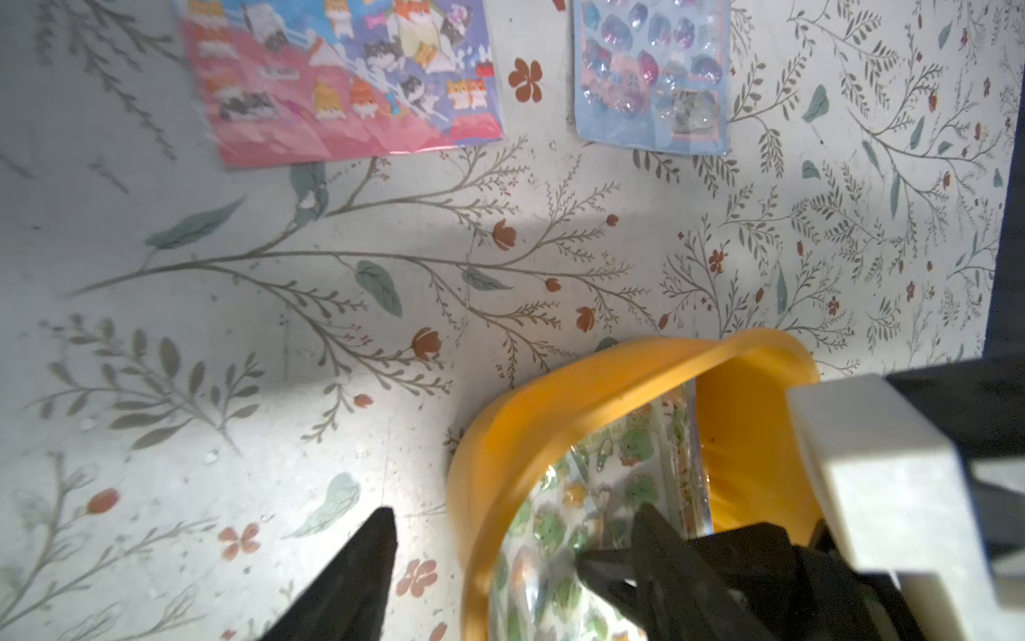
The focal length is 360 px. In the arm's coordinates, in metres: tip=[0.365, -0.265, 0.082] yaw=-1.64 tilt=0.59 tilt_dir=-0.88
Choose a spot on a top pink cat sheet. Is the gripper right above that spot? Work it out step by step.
Top pink cat sheet: at (325, 78)
Where the gripper would land: (448, 439)
Error right in the image ≈ -0.041 m
Error up in the image ≈ 0.123 m
Image right, in the arm's axes = (cos(yaw), sin(yaw)) = (cos(-1.64), sin(-1.64)) = (-0.069, -0.998)
Image up, in the arm's axes = (-sin(yaw), cos(yaw)) = (0.998, -0.069)
Move = error right × image right + error up × image up = -0.041 × (-0.069, -0.998) + 0.123 × (0.998, -0.069) = (0.126, 0.032) m
New position = tip + move = (0.365, -0.265) + (0.126, 0.032) = (0.491, -0.233) m
Distance to move = √(0.126² + 0.032²) = 0.130 m
Lined up (within 0.02 m)? 0.130 ≥ 0.02, so no
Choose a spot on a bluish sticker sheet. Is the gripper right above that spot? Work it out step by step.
Bluish sticker sheet: at (653, 47)
Where the gripper would land: (448, 439)
Error right in the image ≈ 0.103 m
Error up in the image ≈ 0.167 m
Image right, in the arm's axes = (cos(yaw), sin(yaw)) = (cos(-1.64), sin(-1.64)) = (-0.069, -0.998)
Image up, in the arm's axes = (-sin(yaw), cos(yaw)) = (0.998, -0.069)
Move = error right × image right + error up × image up = 0.103 × (-0.069, -0.998) + 0.167 × (0.998, -0.069) = (0.160, -0.114) m
New position = tip + move = (0.365, -0.265) + (0.160, -0.114) = (0.525, -0.379) m
Distance to move = √(0.160² + (-0.114)²) = 0.196 m
Lined up (within 0.02 m)? 0.196 ≥ 0.02, so no
